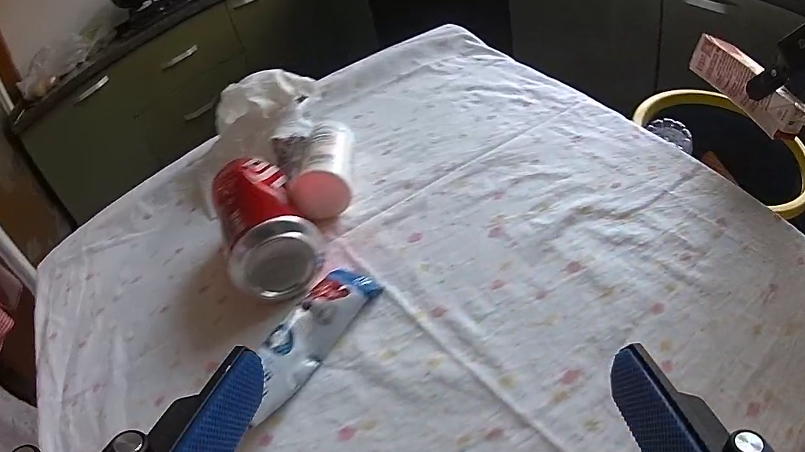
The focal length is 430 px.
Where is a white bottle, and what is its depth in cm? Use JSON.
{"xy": [321, 192], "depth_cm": 31.0}
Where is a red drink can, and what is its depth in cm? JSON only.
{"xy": [274, 251], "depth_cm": 24.5}
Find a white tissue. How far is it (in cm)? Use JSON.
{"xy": [254, 106], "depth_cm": 37.2}
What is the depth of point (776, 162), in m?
0.399
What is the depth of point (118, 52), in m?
1.040
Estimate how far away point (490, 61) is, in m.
0.482
